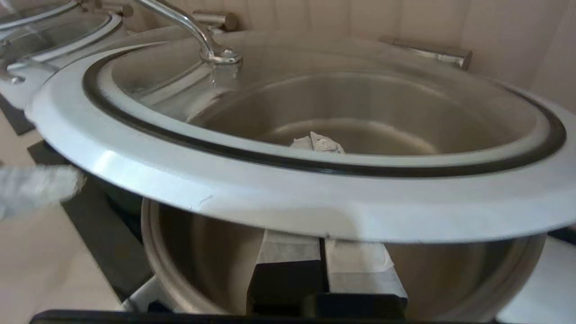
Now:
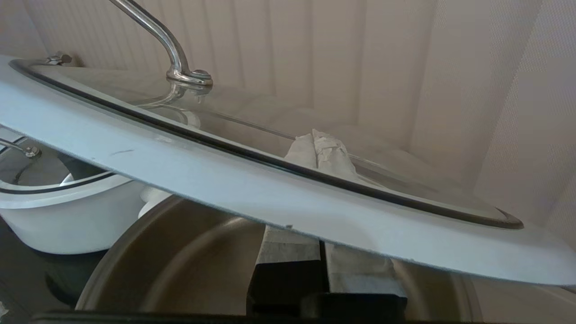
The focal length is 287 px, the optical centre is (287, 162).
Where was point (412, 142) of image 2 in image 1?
[465, 34]
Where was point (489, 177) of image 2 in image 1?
[556, 63]
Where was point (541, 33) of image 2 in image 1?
out of view
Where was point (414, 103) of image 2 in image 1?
out of view
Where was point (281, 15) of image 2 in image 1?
out of view
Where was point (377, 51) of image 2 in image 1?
out of view
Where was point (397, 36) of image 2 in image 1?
out of view
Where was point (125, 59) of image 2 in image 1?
out of view
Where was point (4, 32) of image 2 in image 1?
out of view
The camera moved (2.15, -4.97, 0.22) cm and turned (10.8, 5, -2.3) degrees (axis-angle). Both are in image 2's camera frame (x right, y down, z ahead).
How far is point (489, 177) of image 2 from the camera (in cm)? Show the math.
In image 1: (556, 63)
Lens distortion: too large to triangulate
Depth by eye ≈ 31.7 cm
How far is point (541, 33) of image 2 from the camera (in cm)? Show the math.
In image 1: out of view, so can't triangulate
Depth by eye ≈ 24.5 cm
